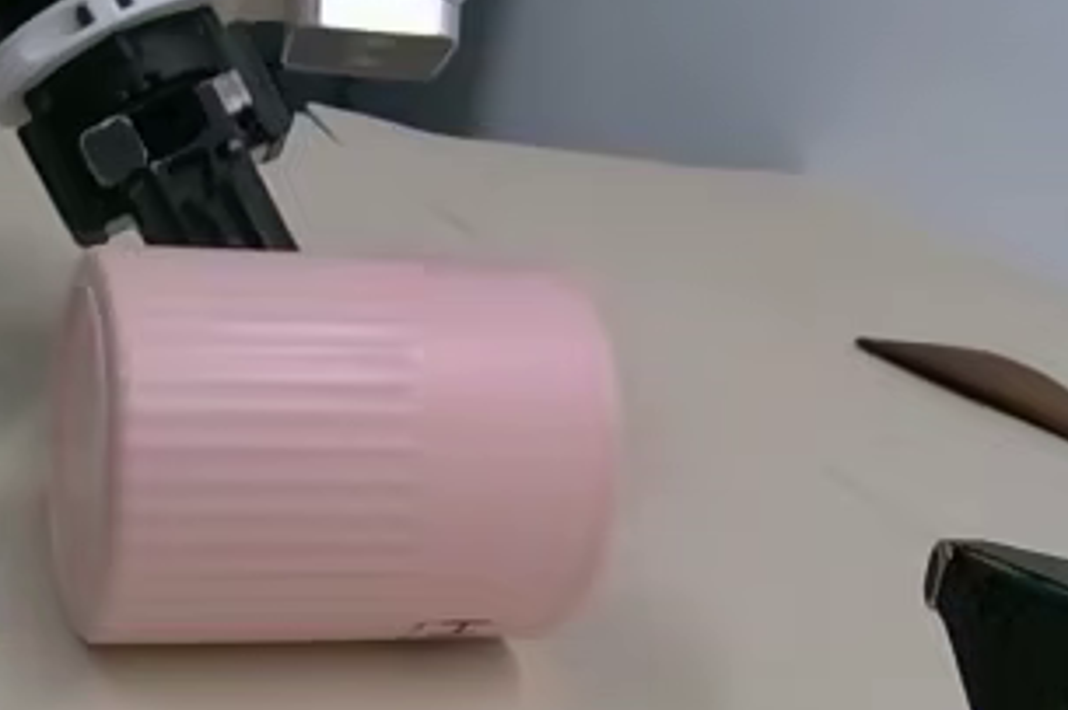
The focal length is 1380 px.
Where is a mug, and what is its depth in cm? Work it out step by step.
Location: (334, 491)
Edges: (334, 260), (334, 641)
Apparent span = 641 - 260 = 381 px
Actual span ≈ 7.2 cm
Distance = focal length × actual span / apparent span = 1380 × 7.2 / 381 = 26.1 cm
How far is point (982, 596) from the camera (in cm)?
9.7
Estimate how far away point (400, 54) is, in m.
0.326
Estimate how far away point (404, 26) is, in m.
0.317
